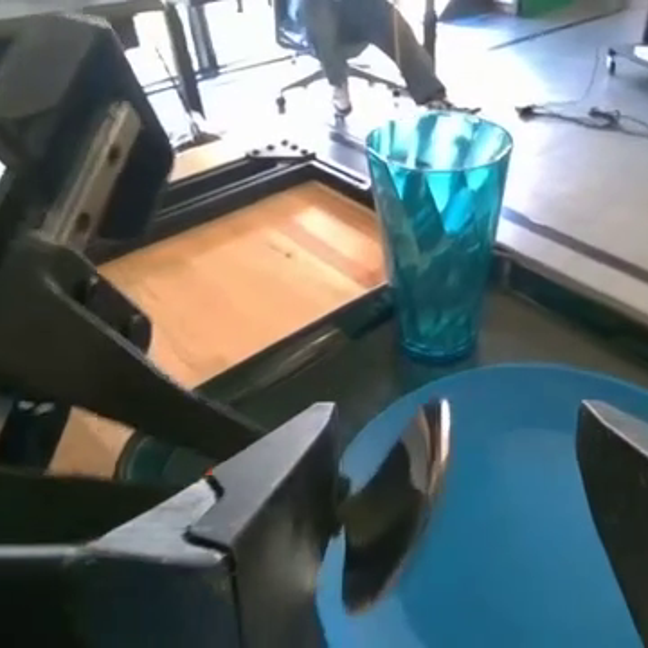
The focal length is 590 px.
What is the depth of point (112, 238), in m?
0.179
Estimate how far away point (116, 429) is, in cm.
39.5
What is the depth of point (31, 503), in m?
0.111
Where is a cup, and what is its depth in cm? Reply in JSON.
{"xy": [438, 152], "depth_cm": 42.1}
